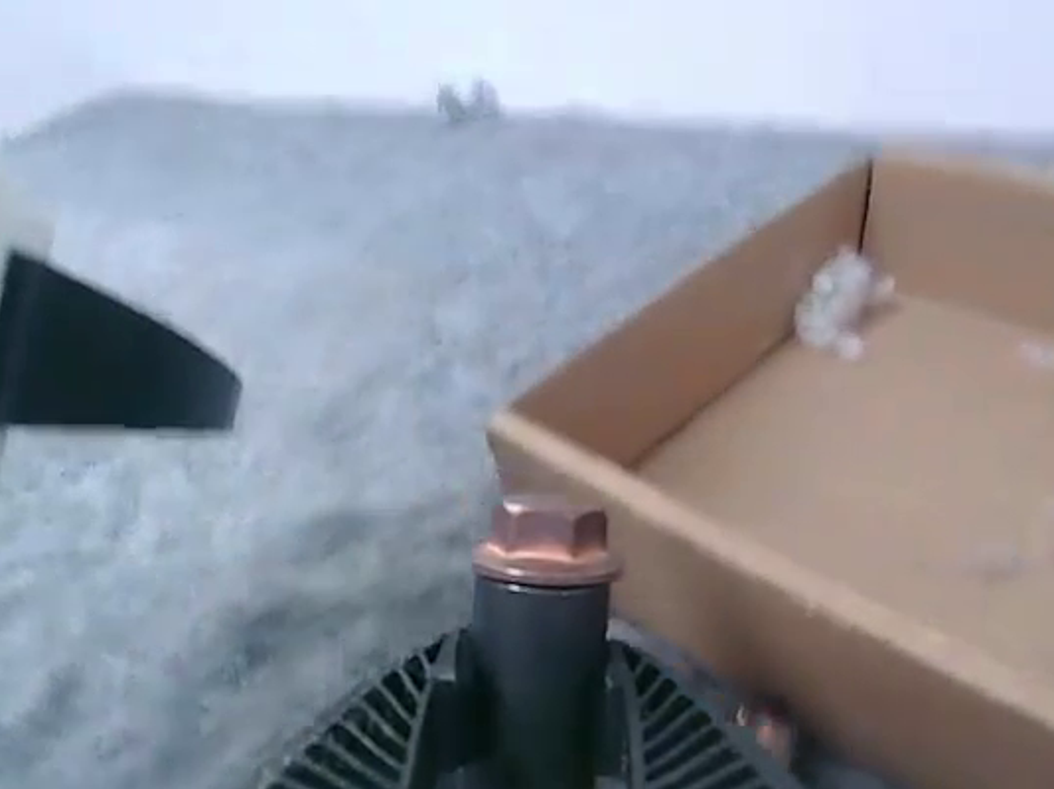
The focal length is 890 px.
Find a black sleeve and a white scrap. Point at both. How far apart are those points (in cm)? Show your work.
Black sleeve: at (531, 691), depth ≈ 11.3 cm
White scrap: at (841, 304), depth ≈ 25.0 cm
Gap across the image ≈ 10.9 cm
Depth gap = 25.0 - 11.3 = 13.7 cm
Distance = sqrt(gap across the image^2 + depth gap^2) = sqrt(10.9^2 + 13.7^2) = 17.5 cm
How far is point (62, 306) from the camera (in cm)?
11.8
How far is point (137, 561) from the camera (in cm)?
22.4
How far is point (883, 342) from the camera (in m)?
0.250
